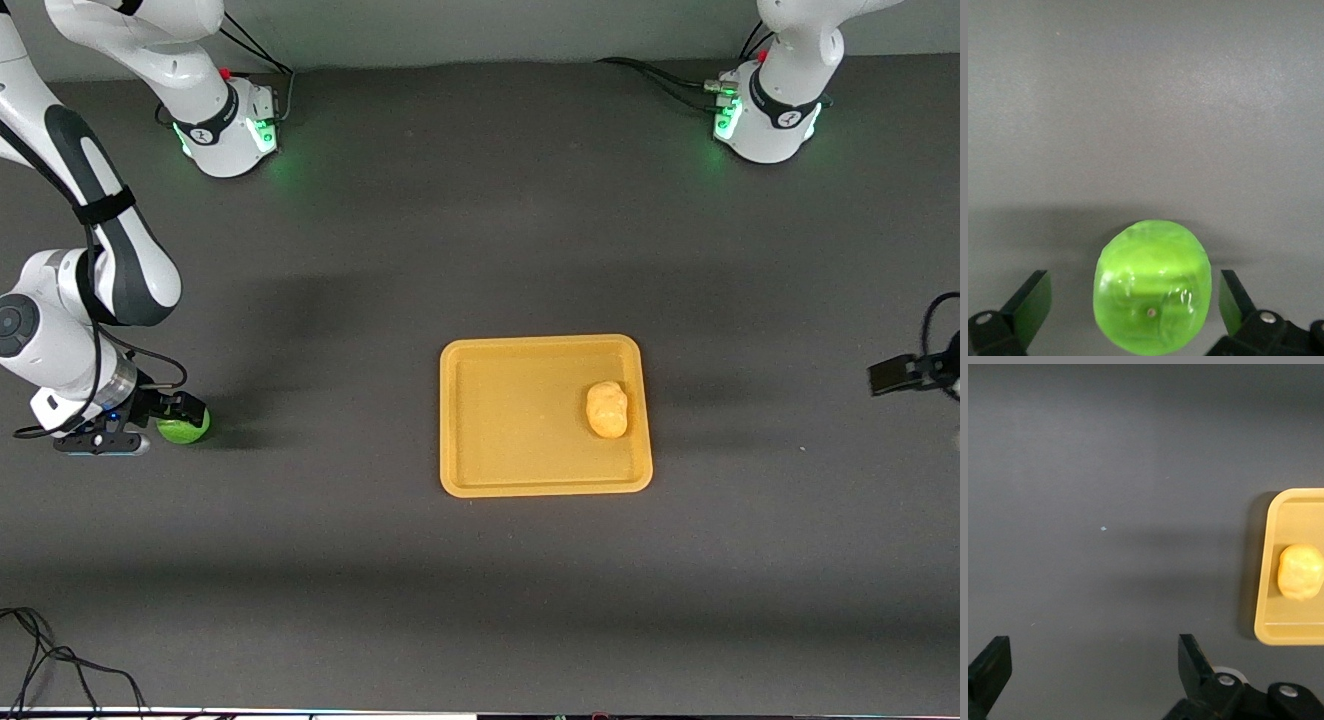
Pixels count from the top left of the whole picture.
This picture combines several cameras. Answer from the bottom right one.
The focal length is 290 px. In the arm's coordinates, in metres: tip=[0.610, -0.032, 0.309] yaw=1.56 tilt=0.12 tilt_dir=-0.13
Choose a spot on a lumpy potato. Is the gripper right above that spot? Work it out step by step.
Lumpy potato: at (1303, 571)
Spot straight below the gripper: (1110, 543)
Error right in the picture: about 0.294 m
Error up in the picture: about -0.037 m
Picture right, in the arm's axes = (cos(yaw), sin(yaw)) = (cos(1.56), sin(1.56)) = (0.011, 1.000)
Picture up, in the arm's axes = (-sin(yaw), cos(yaw)) = (-1.000, 0.011)
Move = error right * picture right + error up * picture up = 0.294 * (0.011, 1.000) + (-0.037) * (-1.000, 0.011) = (0.040, 0.294) m
New position = tip + move = (0.610, -0.032) + (0.040, 0.294) = (0.650, 0.262) m
Length of the move = sqrt(0.040^2 + 0.294^2) = 0.297 m
Lined up (within 0.02 m)? 0.297 >= 0.02, so no
